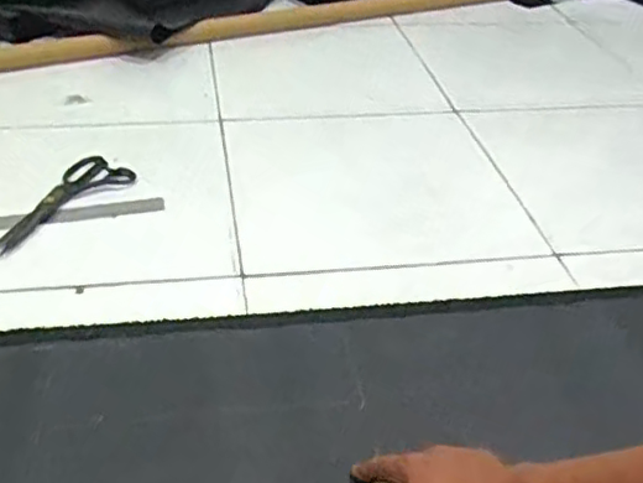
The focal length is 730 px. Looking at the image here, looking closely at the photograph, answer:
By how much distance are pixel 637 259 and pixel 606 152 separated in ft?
1.051

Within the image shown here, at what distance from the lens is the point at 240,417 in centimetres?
69.7

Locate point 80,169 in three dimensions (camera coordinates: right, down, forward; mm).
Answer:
(-330, -99, 993)

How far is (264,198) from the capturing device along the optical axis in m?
1.215

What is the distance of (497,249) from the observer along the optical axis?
1183 mm

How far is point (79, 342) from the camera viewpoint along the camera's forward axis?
2.448ft

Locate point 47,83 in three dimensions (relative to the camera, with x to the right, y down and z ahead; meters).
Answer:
(-0.463, -0.267, 1.224)

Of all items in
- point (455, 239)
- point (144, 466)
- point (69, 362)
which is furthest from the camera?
point (455, 239)

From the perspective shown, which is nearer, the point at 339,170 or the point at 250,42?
the point at 339,170

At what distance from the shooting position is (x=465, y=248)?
47.11 inches

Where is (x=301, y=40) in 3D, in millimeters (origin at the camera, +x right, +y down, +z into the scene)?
(-40, -394, 1433)

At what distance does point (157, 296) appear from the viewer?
0.828 meters

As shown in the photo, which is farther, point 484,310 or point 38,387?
point 484,310

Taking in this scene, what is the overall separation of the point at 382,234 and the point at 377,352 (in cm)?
48.5

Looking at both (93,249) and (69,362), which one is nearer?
(69,362)

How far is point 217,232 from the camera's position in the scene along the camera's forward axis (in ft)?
3.004

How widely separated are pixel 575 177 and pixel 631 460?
85.8cm

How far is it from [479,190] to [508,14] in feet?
2.169

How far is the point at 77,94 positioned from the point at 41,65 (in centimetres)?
10.4

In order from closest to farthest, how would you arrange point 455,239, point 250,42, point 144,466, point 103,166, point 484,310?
point 144,466 < point 484,310 < point 103,166 < point 455,239 < point 250,42

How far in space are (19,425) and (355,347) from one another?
1.090 ft

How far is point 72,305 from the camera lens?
0.803 metres

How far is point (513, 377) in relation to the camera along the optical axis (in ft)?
2.429
